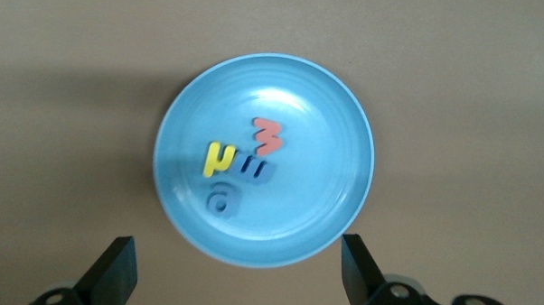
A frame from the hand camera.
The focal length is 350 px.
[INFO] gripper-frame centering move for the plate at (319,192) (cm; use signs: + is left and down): [-6.8, 3.8]
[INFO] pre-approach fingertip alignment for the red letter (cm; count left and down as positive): [-1.9, -2.1]
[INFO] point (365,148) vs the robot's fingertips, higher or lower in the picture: higher
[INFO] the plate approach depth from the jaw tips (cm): 17.0
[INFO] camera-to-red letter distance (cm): 32.6
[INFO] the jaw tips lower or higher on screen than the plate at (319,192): lower
